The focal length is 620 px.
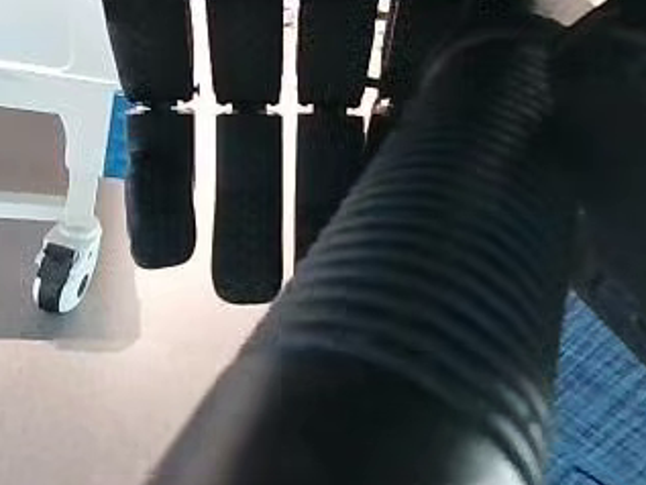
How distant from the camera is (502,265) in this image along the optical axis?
0.054 metres

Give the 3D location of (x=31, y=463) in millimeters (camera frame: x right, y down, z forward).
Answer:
(-331, 249, 712)

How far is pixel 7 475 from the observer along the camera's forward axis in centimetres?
69.1

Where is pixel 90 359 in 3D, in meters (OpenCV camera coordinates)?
(-0.326, 0.163, 0.871)

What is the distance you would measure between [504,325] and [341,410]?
0.052 feet

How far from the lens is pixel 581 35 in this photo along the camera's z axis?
64 millimetres

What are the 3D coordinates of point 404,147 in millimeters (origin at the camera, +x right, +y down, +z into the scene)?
(9, -10, 65)

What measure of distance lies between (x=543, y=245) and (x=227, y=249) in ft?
0.268

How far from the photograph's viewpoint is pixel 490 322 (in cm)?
4.9

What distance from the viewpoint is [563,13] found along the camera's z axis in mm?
84

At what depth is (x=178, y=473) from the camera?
0.144ft

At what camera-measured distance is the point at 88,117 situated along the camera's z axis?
1.907ft

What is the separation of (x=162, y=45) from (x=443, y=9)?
52 millimetres

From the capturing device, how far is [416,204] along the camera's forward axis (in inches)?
2.21

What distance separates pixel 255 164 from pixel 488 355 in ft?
0.280

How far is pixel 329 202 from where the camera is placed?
0.391 ft

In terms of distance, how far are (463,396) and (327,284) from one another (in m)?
0.014
